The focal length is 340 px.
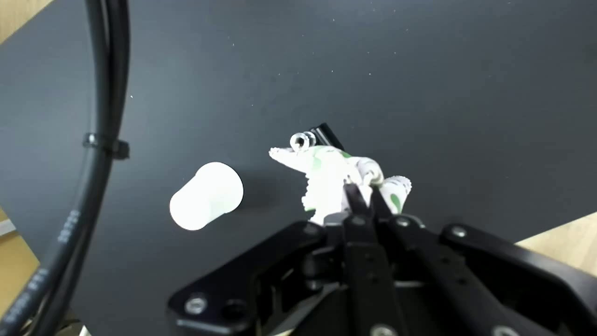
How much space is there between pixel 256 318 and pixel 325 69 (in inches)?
18.64

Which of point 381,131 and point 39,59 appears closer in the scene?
point 381,131

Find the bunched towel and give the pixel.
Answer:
[326,179]

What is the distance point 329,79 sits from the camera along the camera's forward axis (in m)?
0.521

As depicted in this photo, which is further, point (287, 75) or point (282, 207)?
point (282, 207)

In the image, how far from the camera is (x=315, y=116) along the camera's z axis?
538mm

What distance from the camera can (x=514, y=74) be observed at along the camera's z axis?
0.483 meters

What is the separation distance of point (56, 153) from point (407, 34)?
637mm

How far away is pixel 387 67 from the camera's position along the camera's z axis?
1.658ft

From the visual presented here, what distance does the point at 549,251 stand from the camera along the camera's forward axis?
1.180 m

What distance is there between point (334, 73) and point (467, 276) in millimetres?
462

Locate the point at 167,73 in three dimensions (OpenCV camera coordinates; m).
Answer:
(-0.218, -0.156, 0.559)

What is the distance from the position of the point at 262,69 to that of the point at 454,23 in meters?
0.284

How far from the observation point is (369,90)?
51.7cm

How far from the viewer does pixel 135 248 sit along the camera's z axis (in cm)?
65.0

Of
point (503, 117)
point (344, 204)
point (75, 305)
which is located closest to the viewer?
point (344, 204)

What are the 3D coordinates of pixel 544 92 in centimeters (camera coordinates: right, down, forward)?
(34.4, -10.9, 48.3)

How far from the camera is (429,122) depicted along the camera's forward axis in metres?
0.516
